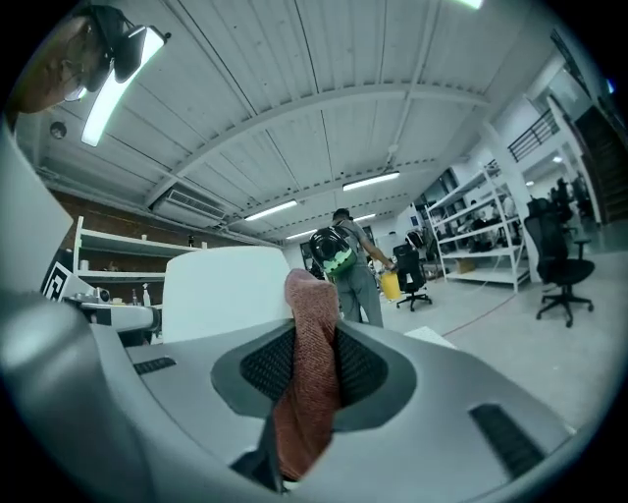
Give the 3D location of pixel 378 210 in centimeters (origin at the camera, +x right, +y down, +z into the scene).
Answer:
(208.9, -120.8, 457.7)

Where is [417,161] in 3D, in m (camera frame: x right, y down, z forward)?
(2.394, -2.001, 2.755)

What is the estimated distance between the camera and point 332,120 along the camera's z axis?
5.382ft

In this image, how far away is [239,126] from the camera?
4.450 feet

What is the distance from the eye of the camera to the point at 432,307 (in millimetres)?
2005

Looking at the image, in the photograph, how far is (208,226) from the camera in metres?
3.193

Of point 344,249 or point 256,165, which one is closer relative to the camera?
point 344,249

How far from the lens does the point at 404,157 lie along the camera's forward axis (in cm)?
261.4

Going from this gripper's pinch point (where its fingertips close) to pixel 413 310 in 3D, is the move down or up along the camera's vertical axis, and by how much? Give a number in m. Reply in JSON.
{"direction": "down", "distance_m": 1.046}

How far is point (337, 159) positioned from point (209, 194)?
8.294 feet

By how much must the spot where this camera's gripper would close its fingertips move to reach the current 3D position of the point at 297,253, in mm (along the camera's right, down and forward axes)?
(-605, 182, 5151)

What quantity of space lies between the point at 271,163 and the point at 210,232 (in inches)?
92.61

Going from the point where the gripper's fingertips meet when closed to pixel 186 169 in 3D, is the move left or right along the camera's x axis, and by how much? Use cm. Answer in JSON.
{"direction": "left", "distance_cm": 175.5}

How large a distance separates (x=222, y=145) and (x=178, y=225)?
2130mm

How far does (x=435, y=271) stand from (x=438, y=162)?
2.929 meters

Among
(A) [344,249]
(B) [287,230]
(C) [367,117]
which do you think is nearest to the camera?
(A) [344,249]

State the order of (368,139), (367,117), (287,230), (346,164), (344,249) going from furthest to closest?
(287,230)
(346,164)
(368,139)
(367,117)
(344,249)

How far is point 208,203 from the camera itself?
2.598m

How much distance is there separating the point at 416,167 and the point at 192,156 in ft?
14.017

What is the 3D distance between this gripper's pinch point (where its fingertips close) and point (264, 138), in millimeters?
2357

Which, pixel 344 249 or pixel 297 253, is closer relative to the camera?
pixel 344 249

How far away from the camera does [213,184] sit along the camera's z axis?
228.3 cm

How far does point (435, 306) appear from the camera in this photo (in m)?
2.019

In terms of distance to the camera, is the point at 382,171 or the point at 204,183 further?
the point at 382,171

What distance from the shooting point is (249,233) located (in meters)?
4.762

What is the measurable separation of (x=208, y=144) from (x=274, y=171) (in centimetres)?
121.8

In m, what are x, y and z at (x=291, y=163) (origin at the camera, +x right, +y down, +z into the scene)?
(-0.402, -1.471, 2.377)
